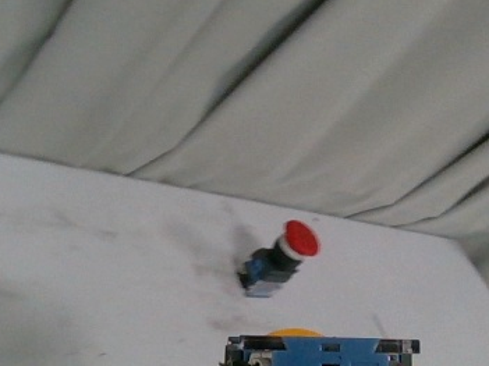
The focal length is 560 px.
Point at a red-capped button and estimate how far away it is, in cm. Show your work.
Position in the image: (303, 240)
Opposite edges: (285, 224), (316, 254)
Span in pixels = sqrt((316 - 285)^2 + (254 - 224)^2) = 43 px
Physical span ≈ 3.7 cm
Distance from the camera = focal length * physical span / span in pixels = 560 * 3.7 / 43 = 48.2 cm
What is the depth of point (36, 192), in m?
0.414
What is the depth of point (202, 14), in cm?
32.6
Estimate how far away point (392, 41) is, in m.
0.435
